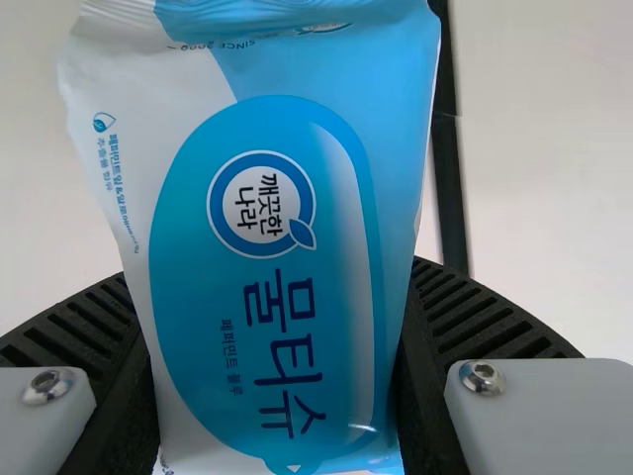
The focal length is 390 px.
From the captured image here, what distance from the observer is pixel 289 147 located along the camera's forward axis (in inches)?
2.67

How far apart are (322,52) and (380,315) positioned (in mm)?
49

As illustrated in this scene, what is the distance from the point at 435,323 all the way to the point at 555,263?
198 mm

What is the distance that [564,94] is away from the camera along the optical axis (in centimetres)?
22.9

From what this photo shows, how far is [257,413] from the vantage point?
0.256 ft

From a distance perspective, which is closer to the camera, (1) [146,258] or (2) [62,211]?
(1) [146,258]

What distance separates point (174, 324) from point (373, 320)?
3.8 centimetres

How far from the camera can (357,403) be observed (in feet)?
0.26

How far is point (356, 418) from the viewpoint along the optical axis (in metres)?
0.08

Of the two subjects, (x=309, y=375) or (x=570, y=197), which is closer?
(x=309, y=375)

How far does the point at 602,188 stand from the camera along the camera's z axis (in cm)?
23.4

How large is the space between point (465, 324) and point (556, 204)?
7.72 inches

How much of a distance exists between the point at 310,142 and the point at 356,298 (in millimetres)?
30

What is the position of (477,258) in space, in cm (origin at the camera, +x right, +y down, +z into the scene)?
(9.8, 1.3, 23.7)

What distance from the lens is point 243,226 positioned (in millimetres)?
70

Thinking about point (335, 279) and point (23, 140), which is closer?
point (335, 279)

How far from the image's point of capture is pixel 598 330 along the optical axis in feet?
0.79

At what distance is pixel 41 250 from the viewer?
0.23 m

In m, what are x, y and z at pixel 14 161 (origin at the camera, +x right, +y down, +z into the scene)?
(-0.180, -0.045, 0.229)

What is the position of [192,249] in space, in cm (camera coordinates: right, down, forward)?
(-2.3, 0.2, 7.1)
